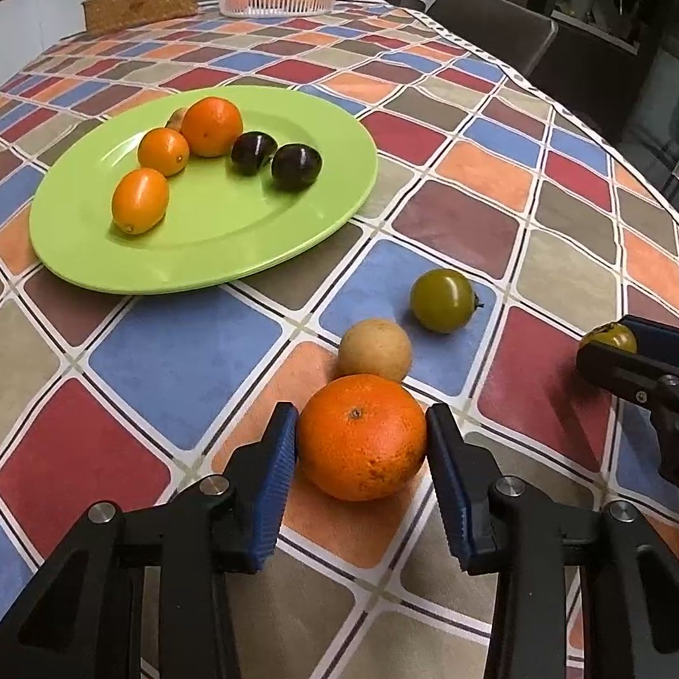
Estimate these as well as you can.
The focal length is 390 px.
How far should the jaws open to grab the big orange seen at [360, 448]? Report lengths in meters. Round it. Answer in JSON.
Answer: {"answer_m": 0.04}
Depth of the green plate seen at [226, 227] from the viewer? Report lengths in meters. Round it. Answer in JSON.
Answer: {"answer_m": 0.19}
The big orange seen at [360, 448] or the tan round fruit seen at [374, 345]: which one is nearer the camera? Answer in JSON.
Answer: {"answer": "big orange"}
